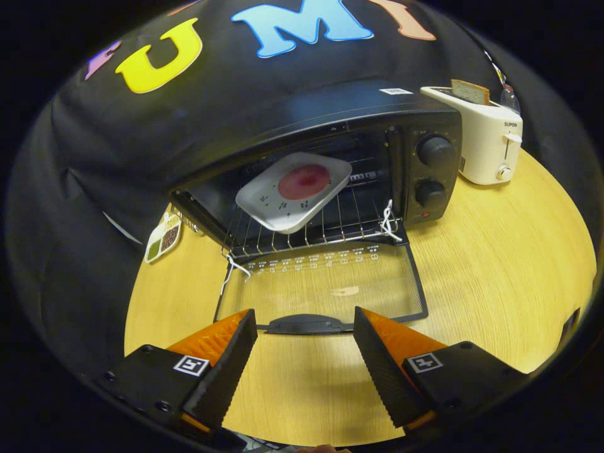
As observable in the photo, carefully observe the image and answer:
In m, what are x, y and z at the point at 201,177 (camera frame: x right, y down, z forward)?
(-0.102, -0.058, 0.182)

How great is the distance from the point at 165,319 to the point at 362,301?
36.5 centimetres

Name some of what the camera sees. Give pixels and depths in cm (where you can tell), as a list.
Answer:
- wire rack [340, 223]
- white square plate [292, 201]: 27.1 cm
- white toaster [481, 141]
- black toaster oven [340, 135]: 14.9 cm
- wooden table [497, 264]

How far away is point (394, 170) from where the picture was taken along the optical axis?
18.0 centimetres

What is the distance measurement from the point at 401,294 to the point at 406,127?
20.5cm

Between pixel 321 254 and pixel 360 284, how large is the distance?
0.07m

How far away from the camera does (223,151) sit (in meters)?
0.18

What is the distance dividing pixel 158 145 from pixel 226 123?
239 mm

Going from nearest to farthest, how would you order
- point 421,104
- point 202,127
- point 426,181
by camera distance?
point 421,104, point 426,181, point 202,127

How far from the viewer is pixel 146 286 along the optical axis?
14.63 inches

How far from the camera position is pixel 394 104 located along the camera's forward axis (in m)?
0.14

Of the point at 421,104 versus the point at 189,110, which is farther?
the point at 189,110

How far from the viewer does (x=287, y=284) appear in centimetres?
26.6

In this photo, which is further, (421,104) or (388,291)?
(388,291)

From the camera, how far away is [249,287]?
11.01 inches

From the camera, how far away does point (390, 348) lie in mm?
79

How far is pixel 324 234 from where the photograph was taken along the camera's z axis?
0.25m

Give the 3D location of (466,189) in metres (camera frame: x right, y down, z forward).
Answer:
(0.296, -0.079, 0.269)
